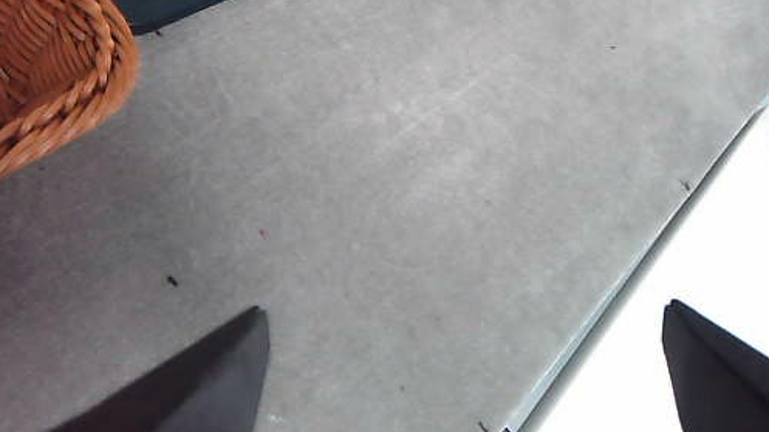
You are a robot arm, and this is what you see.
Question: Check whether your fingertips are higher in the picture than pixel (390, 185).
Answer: no

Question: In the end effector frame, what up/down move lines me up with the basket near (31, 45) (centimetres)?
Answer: up 1.3 centimeters

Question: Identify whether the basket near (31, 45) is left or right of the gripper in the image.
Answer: left

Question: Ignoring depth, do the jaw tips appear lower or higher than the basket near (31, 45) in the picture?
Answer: lower

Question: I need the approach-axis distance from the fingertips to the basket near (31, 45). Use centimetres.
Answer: 17.4 centimeters

